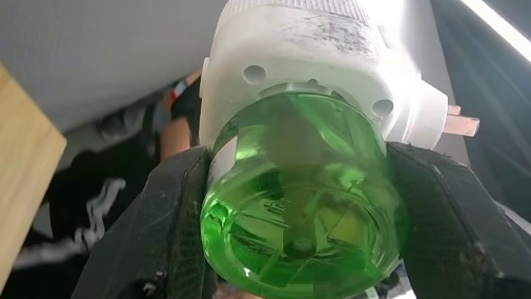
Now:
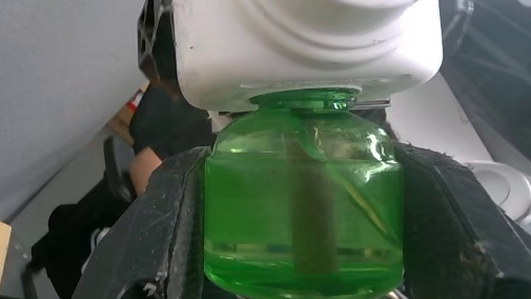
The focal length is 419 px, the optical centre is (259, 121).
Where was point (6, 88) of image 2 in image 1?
[94, 28]
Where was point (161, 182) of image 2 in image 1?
on the gripper
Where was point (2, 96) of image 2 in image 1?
[88, 33]
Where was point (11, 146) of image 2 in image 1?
[74, 79]
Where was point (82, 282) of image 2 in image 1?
on the gripper
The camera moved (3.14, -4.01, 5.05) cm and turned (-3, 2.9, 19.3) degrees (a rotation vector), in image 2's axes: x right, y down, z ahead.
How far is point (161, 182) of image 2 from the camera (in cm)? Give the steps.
Same point in image 1: it moves with the camera, so can't triangulate
Depth by eye ≈ 8.0 cm
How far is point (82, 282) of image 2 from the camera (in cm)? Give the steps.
Same point in image 1: it moves with the camera, so can't triangulate
Depth by eye ≈ 6.1 cm
